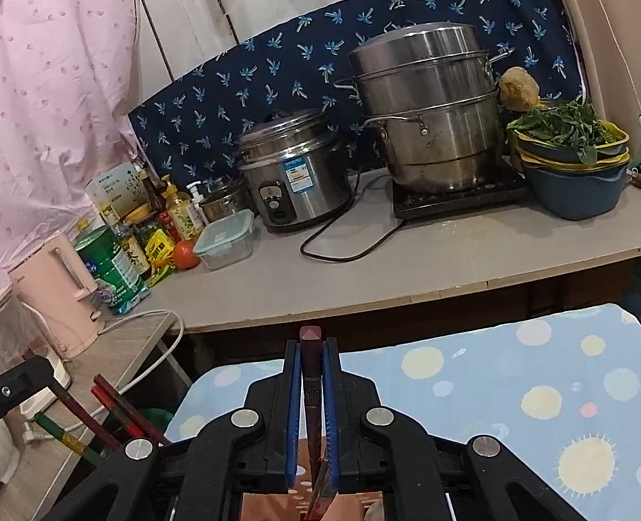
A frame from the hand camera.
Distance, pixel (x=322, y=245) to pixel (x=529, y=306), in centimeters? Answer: Measured in 3D, the distance from pixel (x=322, y=245) to pixel (x=529, y=306) is 46 cm.
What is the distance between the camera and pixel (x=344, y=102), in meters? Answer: The range from the camera to pixel (x=344, y=102) is 0.91 m.
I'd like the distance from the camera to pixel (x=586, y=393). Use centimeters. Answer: The camera sees pixel (x=586, y=393) at a depth of 26 cm.
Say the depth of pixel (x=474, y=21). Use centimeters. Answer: Along the camera's viewing axis, pixel (x=474, y=21) is 71 cm out.
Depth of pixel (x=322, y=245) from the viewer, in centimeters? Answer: Relative to the camera, pixel (x=322, y=245) sits at a depth of 72 cm.
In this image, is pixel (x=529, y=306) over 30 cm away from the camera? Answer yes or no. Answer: Yes.
